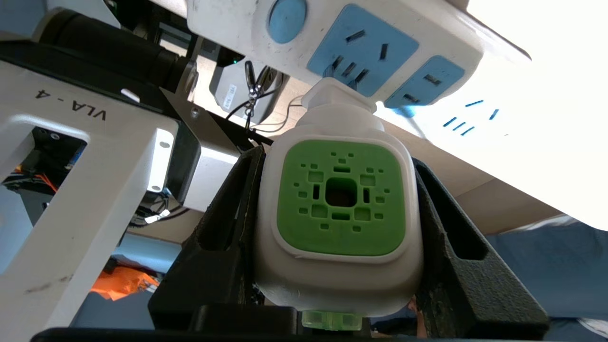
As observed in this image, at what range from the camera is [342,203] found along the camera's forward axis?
3.84 inches

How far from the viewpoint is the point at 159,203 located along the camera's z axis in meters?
0.458

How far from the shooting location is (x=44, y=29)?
0.330 m

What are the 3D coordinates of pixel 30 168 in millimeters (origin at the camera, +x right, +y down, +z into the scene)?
(-332, -5, 376)

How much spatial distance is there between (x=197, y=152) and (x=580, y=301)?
1434 mm

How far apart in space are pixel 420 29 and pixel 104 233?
28.2 centimetres

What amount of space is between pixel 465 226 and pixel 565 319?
156.5cm

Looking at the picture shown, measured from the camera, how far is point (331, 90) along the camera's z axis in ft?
0.429

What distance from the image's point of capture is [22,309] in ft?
0.660

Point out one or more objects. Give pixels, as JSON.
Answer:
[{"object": "white power strip", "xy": [361, 47]}]

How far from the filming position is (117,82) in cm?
32.3

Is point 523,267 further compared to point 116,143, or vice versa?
point 523,267

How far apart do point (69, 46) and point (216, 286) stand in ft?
1.273

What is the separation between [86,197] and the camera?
25.3cm

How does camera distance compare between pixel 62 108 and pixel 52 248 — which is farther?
pixel 62 108

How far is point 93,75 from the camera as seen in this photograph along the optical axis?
316mm

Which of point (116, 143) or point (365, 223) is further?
point (116, 143)

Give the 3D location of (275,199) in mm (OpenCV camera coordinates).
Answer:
(-8, 8, 94)
